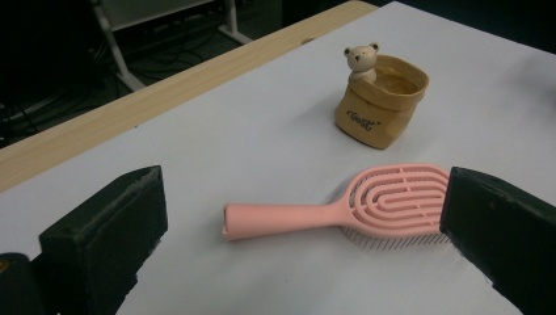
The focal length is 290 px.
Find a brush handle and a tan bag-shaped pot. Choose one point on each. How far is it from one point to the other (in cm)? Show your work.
Brush handle: at (252, 219), depth ≈ 22.7 cm
Tan bag-shaped pot: at (375, 109), depth ≈ 28.7 cm
Offset in the image plane ≈ 15.5 cm
Depth offset = 28.7 − 22.7 = 6.0 cm
Distance = √(offset in the image plane² + depth offset²) = √(15.5² + 6.0²) = 16.6 cm
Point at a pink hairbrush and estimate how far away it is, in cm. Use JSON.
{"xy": [388, 206], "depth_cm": 23.7}
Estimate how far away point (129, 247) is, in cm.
6.8
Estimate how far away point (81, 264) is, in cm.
5.4
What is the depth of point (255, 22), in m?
2.038
